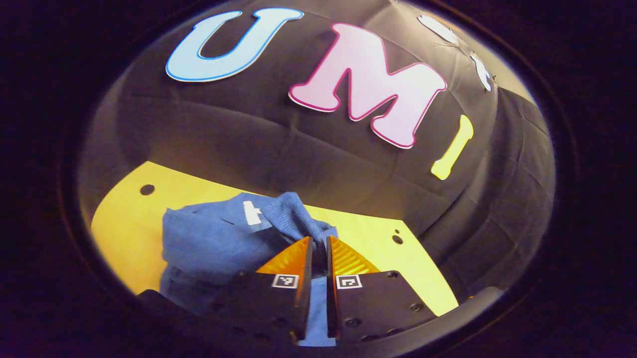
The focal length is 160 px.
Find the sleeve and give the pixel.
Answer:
(293,216)

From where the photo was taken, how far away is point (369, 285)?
58 mm

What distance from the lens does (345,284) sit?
6.2 centimetres

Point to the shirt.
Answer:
(209, 244)

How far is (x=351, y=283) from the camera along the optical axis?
0.062m
